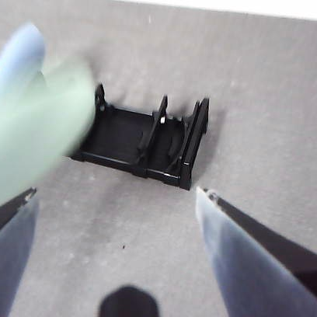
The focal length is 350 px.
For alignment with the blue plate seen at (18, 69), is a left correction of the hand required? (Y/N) Y
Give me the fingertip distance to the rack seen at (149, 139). 386 mm
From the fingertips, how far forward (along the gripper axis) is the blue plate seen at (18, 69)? 395 mm
